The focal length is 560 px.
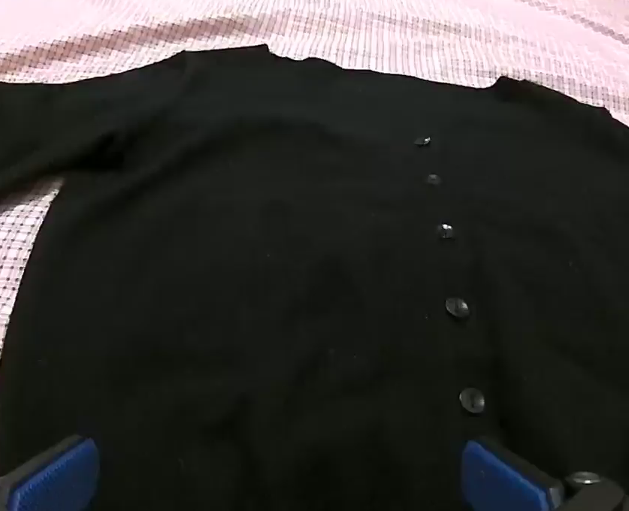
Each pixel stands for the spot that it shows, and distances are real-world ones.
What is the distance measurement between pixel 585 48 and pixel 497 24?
0.439 ft

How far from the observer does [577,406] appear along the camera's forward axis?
9.42 inches

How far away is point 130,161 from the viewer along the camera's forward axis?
14.07 inches

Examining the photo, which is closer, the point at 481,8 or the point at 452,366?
the point at 452,366

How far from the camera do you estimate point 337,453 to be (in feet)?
0.703

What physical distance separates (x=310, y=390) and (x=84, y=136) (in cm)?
24.1

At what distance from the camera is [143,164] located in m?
0.354

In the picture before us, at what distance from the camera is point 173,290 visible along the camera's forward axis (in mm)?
273

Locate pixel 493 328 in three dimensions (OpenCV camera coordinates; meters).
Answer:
(0.089, 0.034, 0.272)

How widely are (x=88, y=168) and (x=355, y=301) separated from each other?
197 millimetres

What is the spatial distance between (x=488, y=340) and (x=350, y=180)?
0.458ft

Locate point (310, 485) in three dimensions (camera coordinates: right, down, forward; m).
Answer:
(-0.001, 0.087, 0.204)

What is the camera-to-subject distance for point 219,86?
0.457m

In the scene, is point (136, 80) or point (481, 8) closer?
point (136, 80)

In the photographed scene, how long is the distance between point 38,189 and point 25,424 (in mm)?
175

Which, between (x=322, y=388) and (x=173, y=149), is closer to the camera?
(x=322, y=388)

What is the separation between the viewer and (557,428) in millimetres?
229

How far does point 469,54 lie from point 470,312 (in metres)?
0.410

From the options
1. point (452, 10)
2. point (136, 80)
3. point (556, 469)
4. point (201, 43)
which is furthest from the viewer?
point (452, 10)

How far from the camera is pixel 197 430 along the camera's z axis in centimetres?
21.6

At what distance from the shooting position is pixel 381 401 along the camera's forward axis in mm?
235

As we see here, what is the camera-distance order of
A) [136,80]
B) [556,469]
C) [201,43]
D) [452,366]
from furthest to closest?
[201,43] > [136,80] > [452,366] > [556,469]

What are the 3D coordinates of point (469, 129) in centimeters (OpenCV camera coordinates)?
(12.3, -10.2, 43.8)
